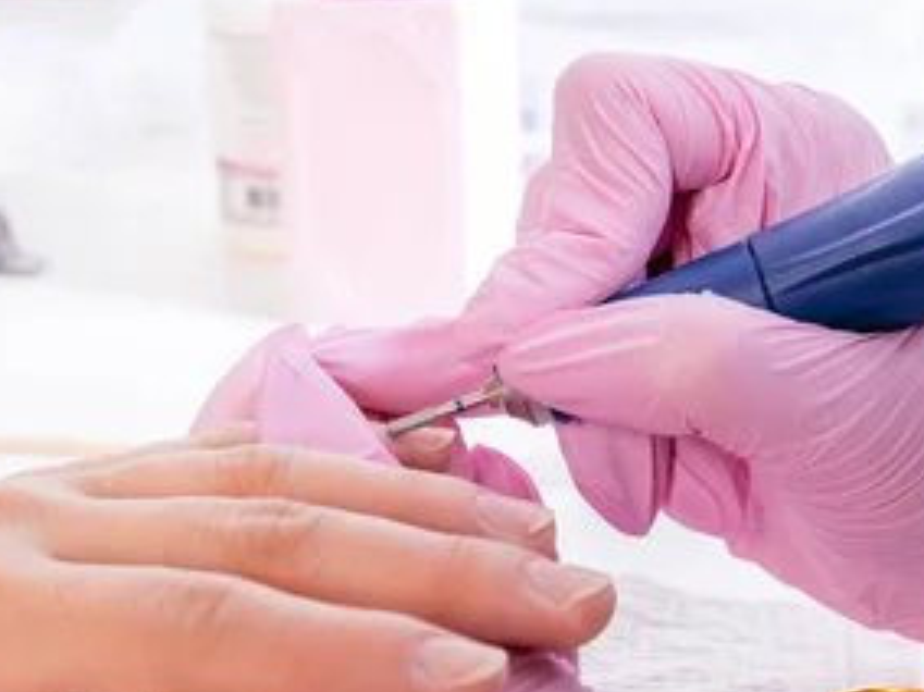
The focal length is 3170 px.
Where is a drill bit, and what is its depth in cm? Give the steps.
Position in the image: (468, 406)
Edges: (386, 425), (550, 412)
Span in the image = √((550 - 386)² + (425 - 412)²) = 165 px
Real span ≈ 3.4 cm
Depth = focal length × real span / span in the image = 3170 × 3.4 / 165 = 65.3 cm
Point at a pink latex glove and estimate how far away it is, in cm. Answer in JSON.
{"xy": [811, 406], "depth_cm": 63.6}
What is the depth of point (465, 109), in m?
0.932
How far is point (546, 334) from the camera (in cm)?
64.1
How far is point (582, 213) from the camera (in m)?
0.668
